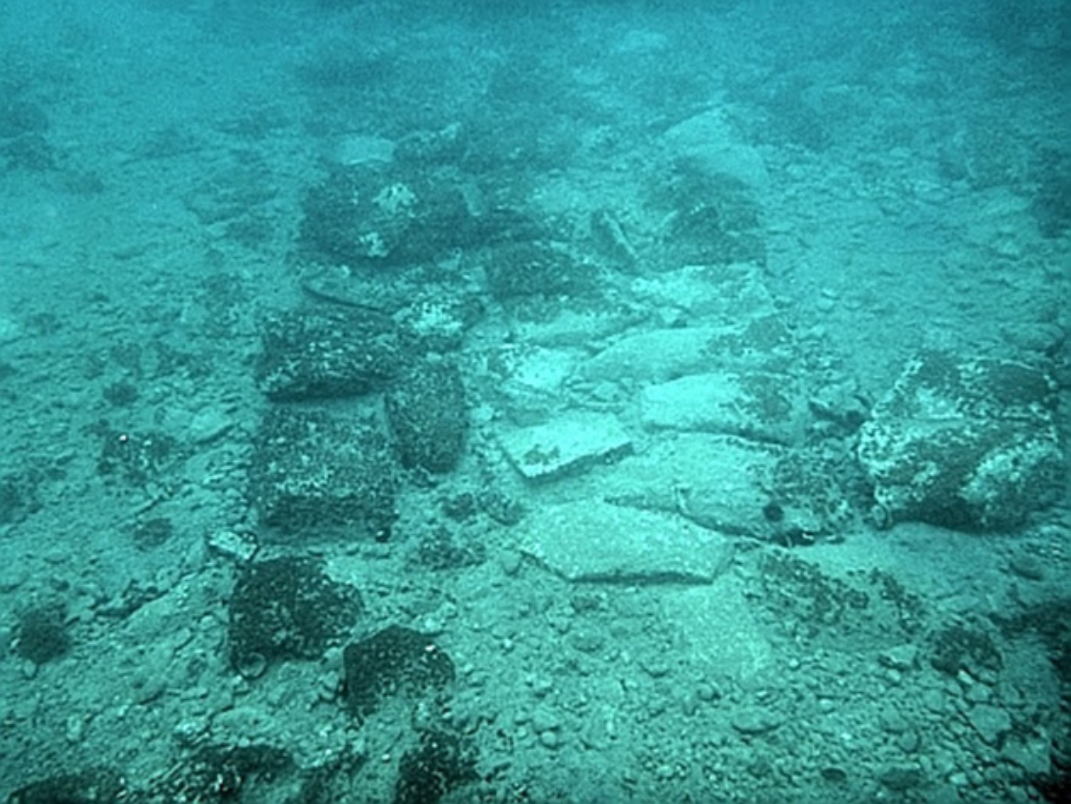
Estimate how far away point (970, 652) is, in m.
2.115
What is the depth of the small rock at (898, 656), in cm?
212.7
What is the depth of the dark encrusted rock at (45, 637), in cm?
226.2
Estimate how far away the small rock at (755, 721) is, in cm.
199.6
